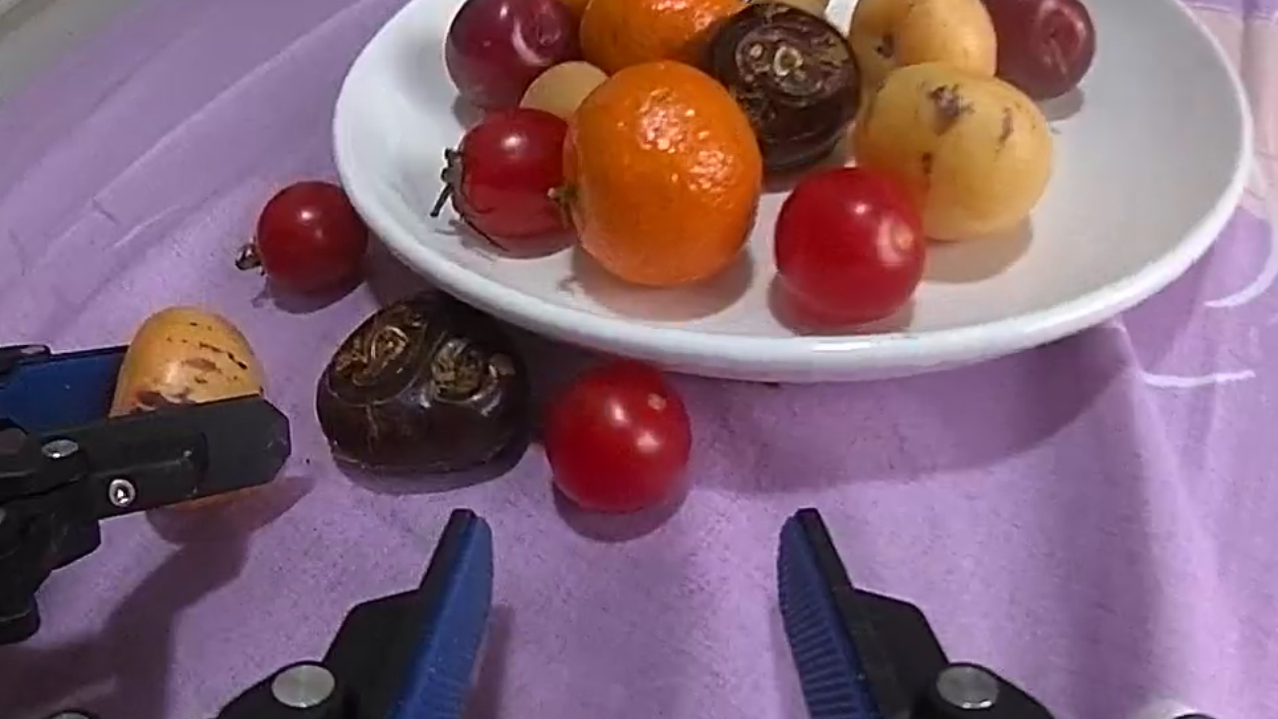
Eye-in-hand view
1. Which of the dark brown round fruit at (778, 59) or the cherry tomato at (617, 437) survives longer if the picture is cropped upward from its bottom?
the dark brown round fruit
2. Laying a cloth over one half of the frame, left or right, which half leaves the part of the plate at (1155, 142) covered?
right
